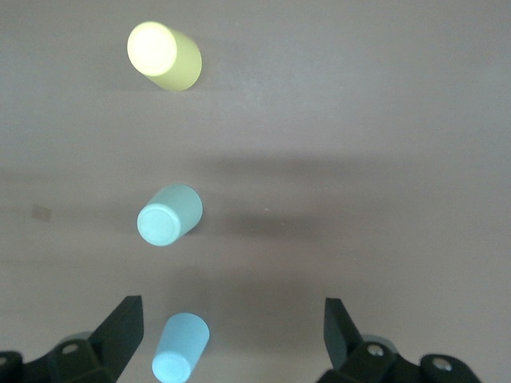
Which way, and how far, should the hand shift sideways to be centered on the yellow cup @ (x=162, y=53) in centimetres? No need to be exact. Leave out the unit. Use signs: + is right. -> -9
Please find the distance between the blue cup @ (x=172, y=213) and the gripper's fingertips. Measure in centimetres. No need to be exact. Leave out the unit. -> 24
Do the fingers need to come up or go down in the wrist cam's view to aim at the yellow cup @ (x=162, y=53)? -> up
At what distance from the camera does the yellow cup @ (x=162, y=53) appear in centimetres? No need to be exact. Leave out the unit. -> 34
